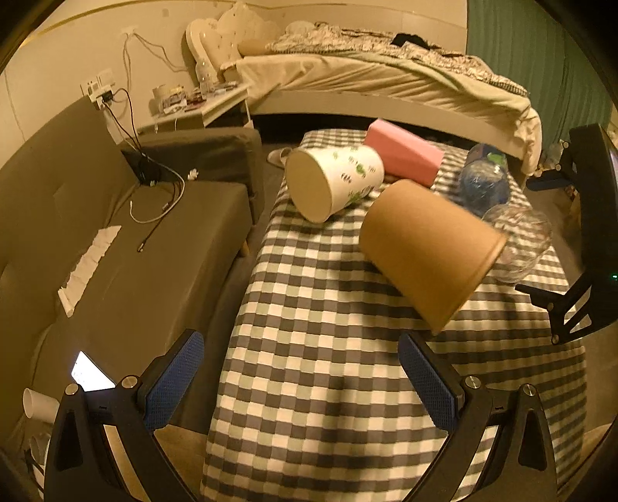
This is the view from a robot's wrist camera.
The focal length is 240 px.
How far does the camera sit from the brown paper cup seen at (425, 247)? Answer in a sentence.
Answer: The range from the camera to the brown paper cup seen at (425, 247) is 12.6 cm.
Can you tell me whether the pink faceted cup seen at (401, 151) or the white printed cup seen at (332, 182) is closer to the camera? Answer in a sentence.
Answer: From the camera's viewpoint, the closer of the pink faceted cup seen at (401, 151) and the white printed cup seen at (332, 182) is the white printed cup.
How far is pixel (348, 207) from me, looking through this camera? Answer in a sentence.
Answer: From the look of it, pixel (348, 207) is 24.4 cm from the camera.
Okay, how far behind the checkered table seen at (316, 348) does pixel (245, 150) sit? Answer in a sentence.
Answer: Pixel (245, 150) sits deeper in the scene than the checkered table seen at (316, 348), by 43.2 cm.
How far does the blue cup seen at (484, 184) lie from the point of view of this shot? Answer in a sentence.
Answer: In this image, the depth of the blue cup seen at (484, 184) is roughly 20.4 cm.
In terms of distance from the camera, does the grey sofa seen at (115, 239) exceed the bed seen at (386, 81)?
Answer: no
